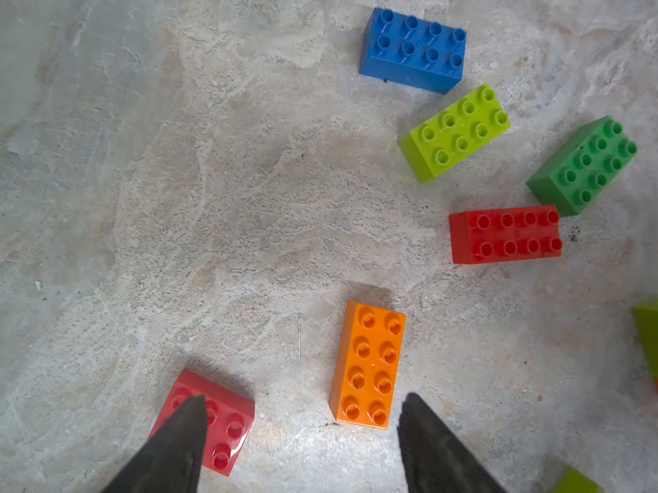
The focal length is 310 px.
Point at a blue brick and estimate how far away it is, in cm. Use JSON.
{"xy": [413, 50], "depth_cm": 18.9}
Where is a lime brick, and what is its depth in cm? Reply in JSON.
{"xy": [471, 121], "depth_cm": 19.4}
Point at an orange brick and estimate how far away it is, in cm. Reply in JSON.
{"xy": [360, 401], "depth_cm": 17.3}
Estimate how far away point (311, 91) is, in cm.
20.4
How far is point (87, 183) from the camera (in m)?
0.184
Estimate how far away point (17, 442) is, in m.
0.169
